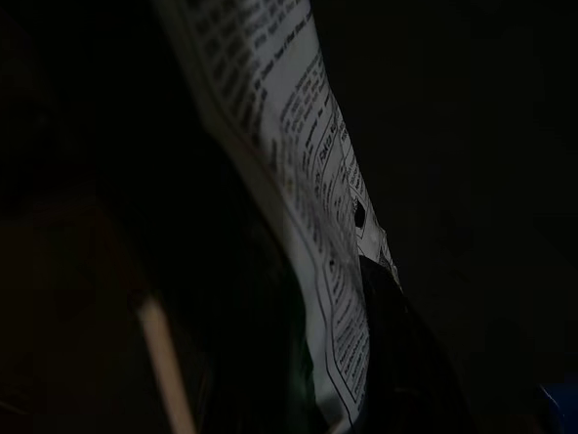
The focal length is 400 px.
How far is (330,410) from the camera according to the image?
65 millimetres

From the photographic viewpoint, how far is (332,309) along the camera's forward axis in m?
0.063

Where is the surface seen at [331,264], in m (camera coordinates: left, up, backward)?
(-0.007, -0.008, -0.064)

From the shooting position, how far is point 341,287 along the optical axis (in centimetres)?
6.5

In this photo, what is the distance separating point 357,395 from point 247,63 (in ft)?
0.186

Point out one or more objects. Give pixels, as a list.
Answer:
- printed label (303, 181)

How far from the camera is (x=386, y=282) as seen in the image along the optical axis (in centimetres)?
8.1

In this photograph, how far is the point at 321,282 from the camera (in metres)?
0.062

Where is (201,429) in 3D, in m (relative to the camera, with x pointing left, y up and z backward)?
(0.015, -0.036, -0.068)

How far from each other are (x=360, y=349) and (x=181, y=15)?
58mm

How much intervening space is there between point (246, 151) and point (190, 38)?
0.64 inches

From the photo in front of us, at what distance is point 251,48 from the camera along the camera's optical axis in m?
0.055

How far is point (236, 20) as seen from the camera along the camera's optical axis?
0.052 metres

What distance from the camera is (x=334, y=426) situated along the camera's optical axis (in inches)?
2.57
